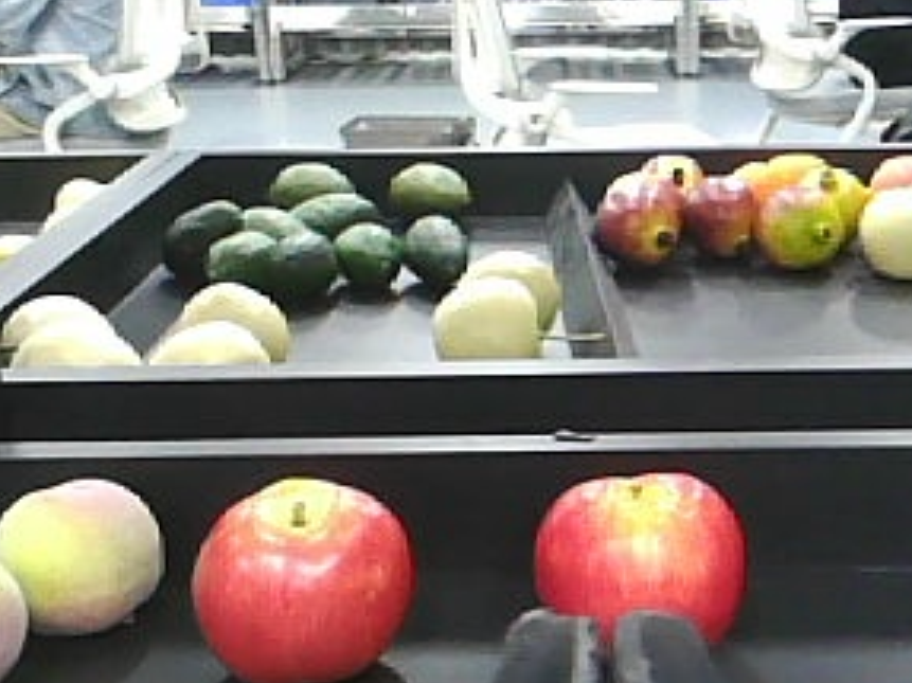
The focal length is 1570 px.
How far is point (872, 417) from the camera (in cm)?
92.3
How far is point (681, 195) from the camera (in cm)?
142.1
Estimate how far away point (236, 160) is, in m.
1.577
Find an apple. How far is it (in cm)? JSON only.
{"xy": [306, 570], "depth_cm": 68.3}
